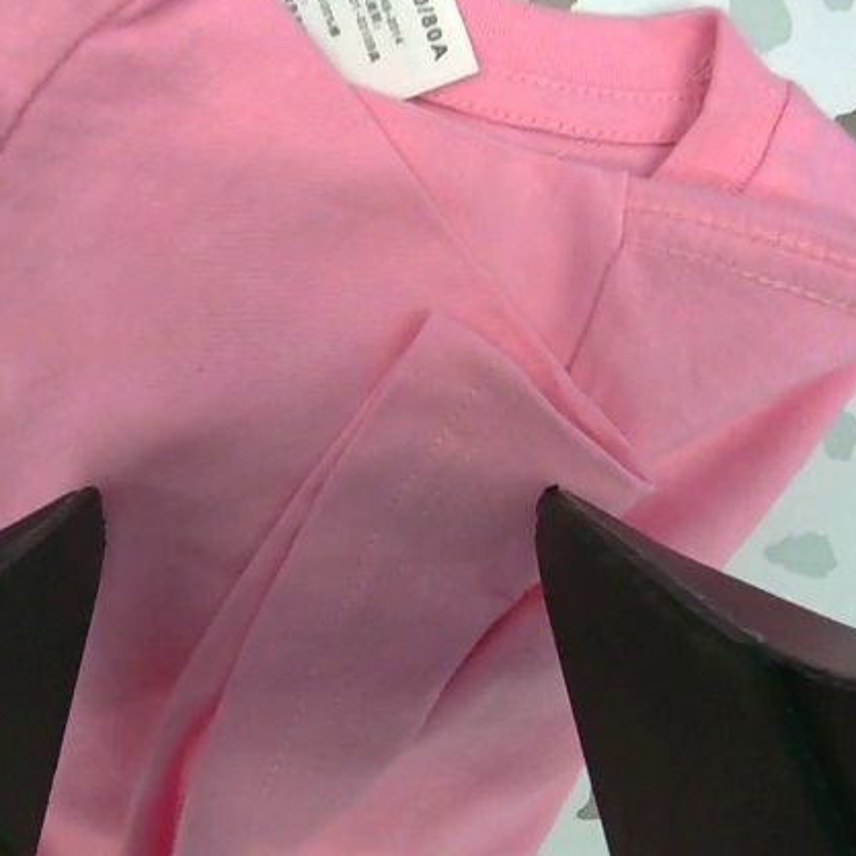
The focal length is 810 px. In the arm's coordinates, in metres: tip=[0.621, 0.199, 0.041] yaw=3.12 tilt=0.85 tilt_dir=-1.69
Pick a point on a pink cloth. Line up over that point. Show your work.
Pink cloth: pixel (27, 212)
Where the gripper would land: (312, 498)
Gap right in the image: about -0.053 m
Gap up in the image: about 0.055 m
Image right, in the arm's axes = (cos(yaw), sin(yaw)) = (cos(3.12), sin(3.12)) = (-1.000, 0.022)
Image up, in the arm's axes = (-sin(yaw), cos(yaw)) = (-0.022, -1.000)
Move = gap right * image right + gap up * image up = -0.053 * (-1.000, 0.022) + 0.055 * (-0.022, -1.000) = (0.052, -0.056) m
New position = tip + move = (0.621, 0.199) + (0.052, -0.056) = (0.673, 0.143) m
Distance to move = sqrt(0.052^2 + (-0.056)^2) = 0.076 m
Lined up already (within 0.02 m)? 0.076 >= 0.02, so no
